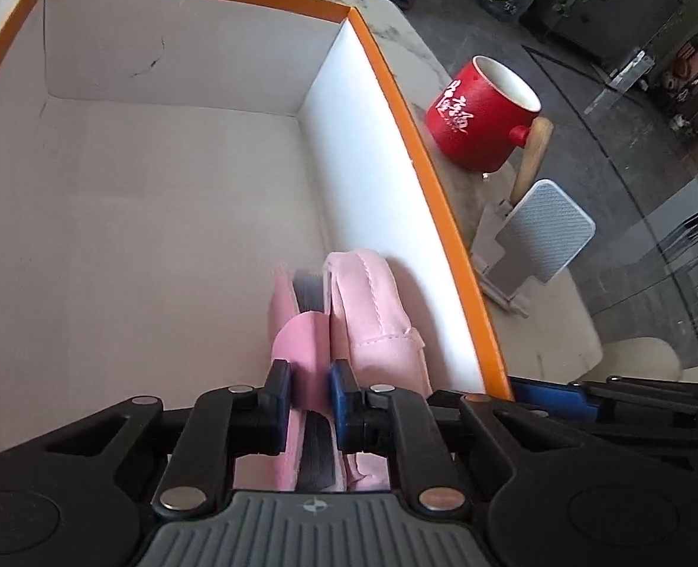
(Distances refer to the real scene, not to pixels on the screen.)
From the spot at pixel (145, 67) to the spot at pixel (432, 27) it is 65.8 in.
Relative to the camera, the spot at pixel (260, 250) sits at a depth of 11.0 in.
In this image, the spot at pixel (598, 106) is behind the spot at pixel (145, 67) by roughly 75.9 in.
